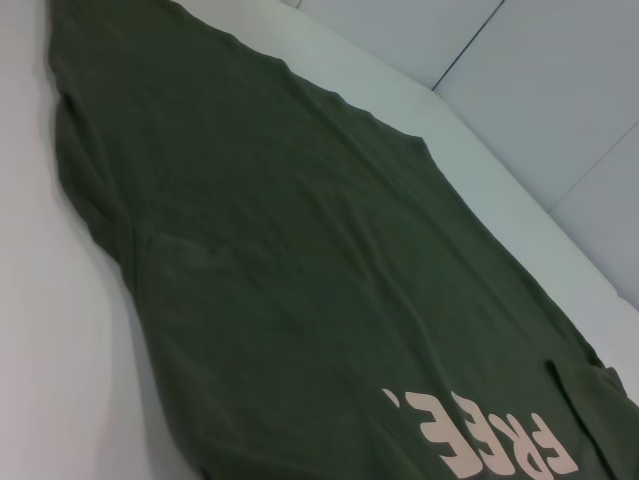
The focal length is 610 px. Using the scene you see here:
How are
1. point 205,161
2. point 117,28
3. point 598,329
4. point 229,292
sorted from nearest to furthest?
point 229,292, point 205,161, point 117,28, point 598,329

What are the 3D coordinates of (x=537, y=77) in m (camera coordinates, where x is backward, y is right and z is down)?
(-1.121, 0.410, -0.305)

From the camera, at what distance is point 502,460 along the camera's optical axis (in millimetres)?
369

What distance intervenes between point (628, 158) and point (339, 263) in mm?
743

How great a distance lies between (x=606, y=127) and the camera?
3.321 ft

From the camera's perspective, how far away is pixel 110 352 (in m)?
0.250

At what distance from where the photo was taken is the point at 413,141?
825 millimetres

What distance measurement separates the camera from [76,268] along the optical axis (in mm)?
273

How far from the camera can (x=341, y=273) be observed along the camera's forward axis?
1.383 feet

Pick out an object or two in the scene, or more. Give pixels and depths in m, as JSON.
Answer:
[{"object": "shirt", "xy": [301, 251], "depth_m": 0.409}]

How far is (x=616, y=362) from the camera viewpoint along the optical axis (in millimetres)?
654

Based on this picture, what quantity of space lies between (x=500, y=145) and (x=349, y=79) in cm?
40.1

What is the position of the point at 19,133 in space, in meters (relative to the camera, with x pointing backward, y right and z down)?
(-0.322, -0.154, -0.058)

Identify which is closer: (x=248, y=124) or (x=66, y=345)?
(x=66, y=345)

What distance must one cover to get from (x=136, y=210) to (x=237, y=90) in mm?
273

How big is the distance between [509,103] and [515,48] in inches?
4.21

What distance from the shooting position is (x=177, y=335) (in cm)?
27.6

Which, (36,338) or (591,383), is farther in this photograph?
(591,383)
